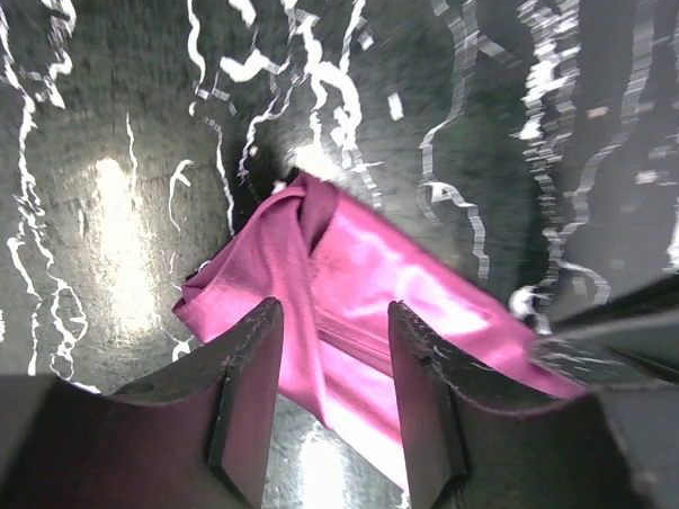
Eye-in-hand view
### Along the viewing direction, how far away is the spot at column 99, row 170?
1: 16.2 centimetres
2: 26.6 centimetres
1

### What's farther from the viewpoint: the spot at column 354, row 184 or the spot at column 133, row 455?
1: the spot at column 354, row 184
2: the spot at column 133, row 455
1

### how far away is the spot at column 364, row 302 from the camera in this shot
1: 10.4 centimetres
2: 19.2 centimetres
2

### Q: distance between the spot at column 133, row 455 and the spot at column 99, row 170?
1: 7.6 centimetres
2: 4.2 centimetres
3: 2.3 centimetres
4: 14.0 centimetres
4

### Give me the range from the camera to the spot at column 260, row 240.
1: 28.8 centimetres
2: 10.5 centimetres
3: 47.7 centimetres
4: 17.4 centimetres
4

